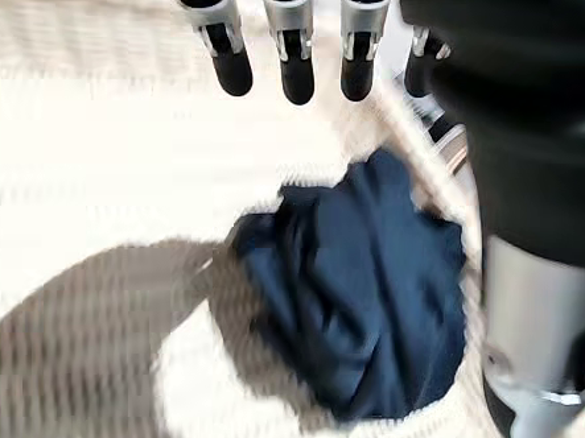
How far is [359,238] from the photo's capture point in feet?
0.725

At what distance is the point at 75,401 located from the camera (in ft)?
0.637

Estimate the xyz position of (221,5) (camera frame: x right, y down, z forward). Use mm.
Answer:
(-21, -62, 120)

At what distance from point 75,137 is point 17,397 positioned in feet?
0.455

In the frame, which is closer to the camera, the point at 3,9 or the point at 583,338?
the point at 583,338

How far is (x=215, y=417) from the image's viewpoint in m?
0.219

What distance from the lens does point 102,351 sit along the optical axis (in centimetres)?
20.7

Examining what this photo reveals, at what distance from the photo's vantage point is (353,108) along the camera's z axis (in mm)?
350

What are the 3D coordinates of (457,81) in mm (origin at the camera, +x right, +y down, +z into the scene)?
(24, -20, 60)

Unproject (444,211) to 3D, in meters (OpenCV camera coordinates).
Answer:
(0.108, -0.005, 0.290)

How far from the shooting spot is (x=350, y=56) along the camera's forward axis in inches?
6.15

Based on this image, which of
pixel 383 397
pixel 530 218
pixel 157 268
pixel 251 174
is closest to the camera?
pixel 530 218

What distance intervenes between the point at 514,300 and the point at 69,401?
0.195m

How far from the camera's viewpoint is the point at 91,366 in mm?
203

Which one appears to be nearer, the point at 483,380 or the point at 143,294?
the point at 483,380

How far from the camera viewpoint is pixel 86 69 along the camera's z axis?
259 mm

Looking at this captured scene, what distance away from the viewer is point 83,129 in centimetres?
25.0

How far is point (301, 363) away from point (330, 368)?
0.022 metres

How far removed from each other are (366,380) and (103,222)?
0.164 meters

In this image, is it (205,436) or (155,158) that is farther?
(155,158)

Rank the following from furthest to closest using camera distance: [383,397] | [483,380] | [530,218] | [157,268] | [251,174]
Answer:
[251,174]
[157,268]
[383,397]
[483,380]
[530,218]

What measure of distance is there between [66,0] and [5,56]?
48 mm

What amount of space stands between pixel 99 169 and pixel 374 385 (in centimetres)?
19.3
